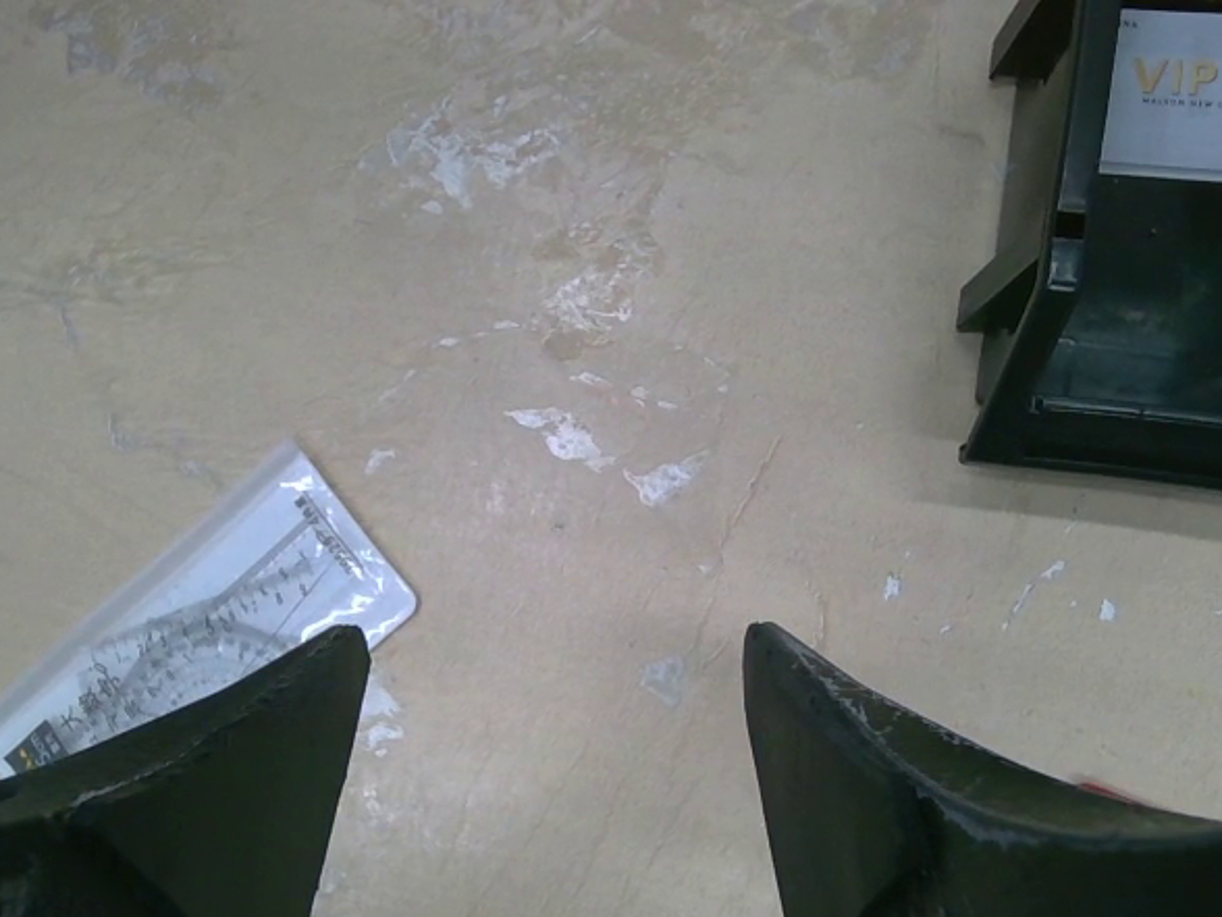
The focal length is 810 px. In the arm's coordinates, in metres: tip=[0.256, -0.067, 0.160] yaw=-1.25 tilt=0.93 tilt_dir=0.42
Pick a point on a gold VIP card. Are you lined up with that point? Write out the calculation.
Gold VIP card: at (1179, 105)
Where the gripper would land if it went straight down: (624, 613)
Offset right in the picture ≈ 0.191 m
Offset up in the picture ≈ 0.171 m
Picture right, in the arm's axes = (cos(yaw), sin(yaw)) = (cos(-1.25), sin(-1.25)) = (0.315, -0.949)
Picture up, in the arm's axes = (-sin(yaw), cos(yaw)) = (0.949, 0.315)
Move = offset right * picture right + offset up * picture up = 0.191 * (0.315, -0.949) + 0.171 * (0.949, 0.315) = (0.222, -0.127) m
New position = tip + move = (0.256, -0.067) + (0.222, -0.127) = (0.478, -0.194) m
Length of the move = sqrt(0.222^2 + (-0.127)^2) = 0.256 m
Lined up (within 0.02 m)? 0.256 >= 0.02, so no
